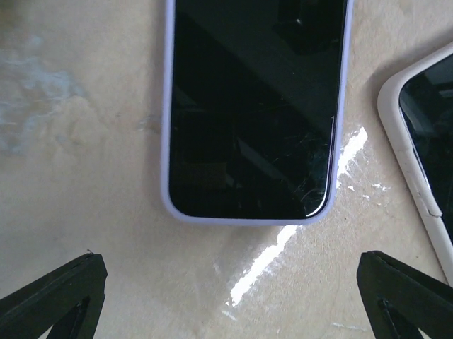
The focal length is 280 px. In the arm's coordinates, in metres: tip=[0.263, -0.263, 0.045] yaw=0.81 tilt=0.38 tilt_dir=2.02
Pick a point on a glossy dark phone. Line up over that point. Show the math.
Glossy dark phone: pixel (257, 63)
Spot straight below the gripper: (220, 235)
Offset right in the picture ≈ 0.015 m
Offset up in the picture ≈ 0.075 m
Picture right, in the arm's axes = (cos(yaw), sin(yaw)) = (cos(0.81), sin(0.81)) = (0.689, 0.724)
Picture up, in the arm's axes = (-sin(yaw), cos(yaw)) = (-0.724, 0.689)
Move = offset right × picture right + offset up × picture up = 0.015 × (0.689, 0.724) + 0.075 × (-0.724, 0.689) = (-0.044, 0.063) m
Target = tip + move = (0.263, -0.263) + (-0.044, 0.063) = (0.219, -0.200) m
Distance to move = √((-0.044)² + 0.063²) = 0.077 m
Lined up already (within 0.02 m)? 0.077 ≥ 0.02, so no
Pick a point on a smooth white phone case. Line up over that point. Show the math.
Smooth white phone case: pixel (391, 113)
Spot straight below the gripper: (220, 235)
Offset right in the picture ≈ 0.078 m
Offset up in the picture ≈ 0.055 m
Picture right, in the arm's axes = (cos(yaw), sin(yaw)) = (cos(0.81), sin(0.81)) = (0.689, 0.724)
Picture up, in the arm's axes = (-sin(yaw), cos(yaw)) = (-0.724, 0.689)
Move = offset right × picture right + offset up × picture up = 0.078 × (0.689, 0.724) + 0.055 × (-0.724, 0.689) = (0.014, 0.094) m
Target = tip + move = (0.263, -0.263) + (0.014, 0.094) = (0.277, -0.169) m
Distance to move = √(0.014² + 0.094²) = 0.095 m
Lined up already (within 0.02 m)? 0.095 ≥ 0.02, so no
